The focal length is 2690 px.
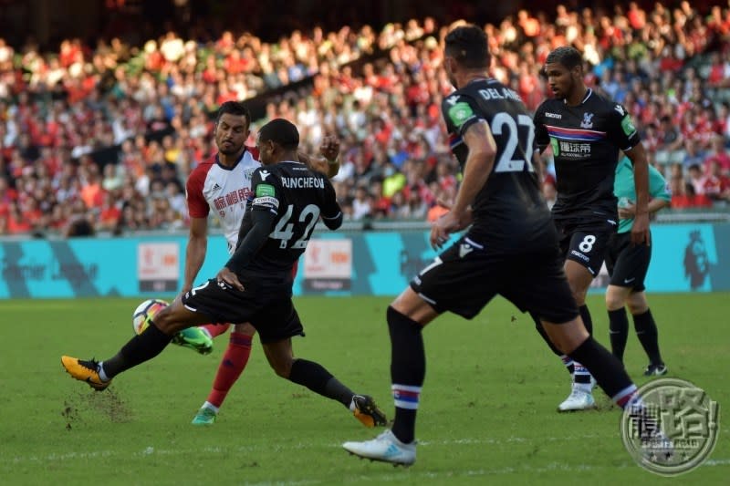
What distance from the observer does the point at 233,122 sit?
18297 mm

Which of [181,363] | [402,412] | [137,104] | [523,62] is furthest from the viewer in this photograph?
[137,104]

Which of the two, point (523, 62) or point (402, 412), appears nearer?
point (402, 412)

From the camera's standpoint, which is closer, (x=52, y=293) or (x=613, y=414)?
(x=613, y=414)

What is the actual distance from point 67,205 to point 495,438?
40.2 m

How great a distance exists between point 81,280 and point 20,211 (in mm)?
7739

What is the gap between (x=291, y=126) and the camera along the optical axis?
17.0m

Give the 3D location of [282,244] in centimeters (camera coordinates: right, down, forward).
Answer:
(-52, 1, 1689)

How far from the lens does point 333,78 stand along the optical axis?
60.0 metres

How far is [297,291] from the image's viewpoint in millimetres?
46844

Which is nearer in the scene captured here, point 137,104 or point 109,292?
point 109,292

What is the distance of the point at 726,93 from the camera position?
160ft

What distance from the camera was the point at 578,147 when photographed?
19.0 metres

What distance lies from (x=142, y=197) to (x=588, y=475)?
41054mm

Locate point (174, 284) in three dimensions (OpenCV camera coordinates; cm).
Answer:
(-332, 73, 4706)

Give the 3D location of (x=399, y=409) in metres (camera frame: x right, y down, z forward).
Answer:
(0.18, 0.86, 13.80)

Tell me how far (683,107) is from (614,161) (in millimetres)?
29132

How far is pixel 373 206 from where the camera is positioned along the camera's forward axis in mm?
49531

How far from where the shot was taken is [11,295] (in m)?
49.2

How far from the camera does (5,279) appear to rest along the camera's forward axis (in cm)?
4922

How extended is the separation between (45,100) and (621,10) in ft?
54.1

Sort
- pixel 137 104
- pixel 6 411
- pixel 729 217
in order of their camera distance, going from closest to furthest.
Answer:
pixel 6 411 → pixel 729 217 → pixel 137 104

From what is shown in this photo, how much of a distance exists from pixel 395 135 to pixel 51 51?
27.1 meters
